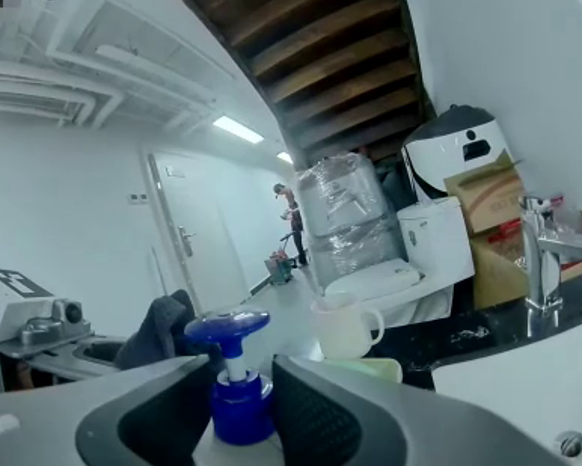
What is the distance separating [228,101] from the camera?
2431mm

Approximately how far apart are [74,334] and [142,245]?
1928 mm

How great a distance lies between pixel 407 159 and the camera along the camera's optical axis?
133.8cm

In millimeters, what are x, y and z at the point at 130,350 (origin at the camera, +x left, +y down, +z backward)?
(100, 76, -112)

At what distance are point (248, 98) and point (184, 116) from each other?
30.91 inches

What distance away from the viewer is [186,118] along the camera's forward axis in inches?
87.20

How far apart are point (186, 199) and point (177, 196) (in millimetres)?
128

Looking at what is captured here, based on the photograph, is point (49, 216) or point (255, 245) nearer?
point (49, 216)

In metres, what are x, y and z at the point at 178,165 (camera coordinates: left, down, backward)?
(1.267, -0.803, -2.369)

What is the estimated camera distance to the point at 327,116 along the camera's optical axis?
1994mm

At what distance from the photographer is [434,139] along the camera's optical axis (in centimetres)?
108.1

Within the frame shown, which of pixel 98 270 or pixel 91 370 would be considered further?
pixel 98 270

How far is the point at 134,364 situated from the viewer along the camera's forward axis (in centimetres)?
11.0

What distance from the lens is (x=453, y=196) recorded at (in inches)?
34.59

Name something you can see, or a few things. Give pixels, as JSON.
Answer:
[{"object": "clear-bodied soap dispenser", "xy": [241, 459]}]

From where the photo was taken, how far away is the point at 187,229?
87.48 inches

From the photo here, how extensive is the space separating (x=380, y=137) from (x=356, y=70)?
0.693 metres

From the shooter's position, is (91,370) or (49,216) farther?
(49,216)
